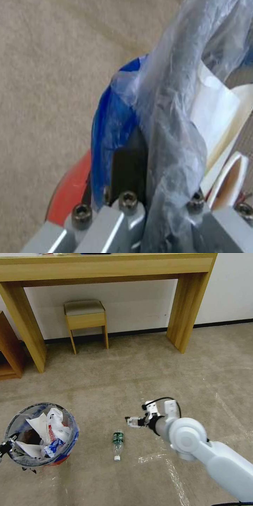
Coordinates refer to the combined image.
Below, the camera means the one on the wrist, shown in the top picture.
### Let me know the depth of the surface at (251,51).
15.5 centimeters.

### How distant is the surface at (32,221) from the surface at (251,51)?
40.8 centimeters.

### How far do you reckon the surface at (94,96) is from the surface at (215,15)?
51.2 centimeters.

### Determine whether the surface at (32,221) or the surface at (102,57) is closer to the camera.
The surface at (32,221).

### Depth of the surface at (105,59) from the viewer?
68.0 centimeters.

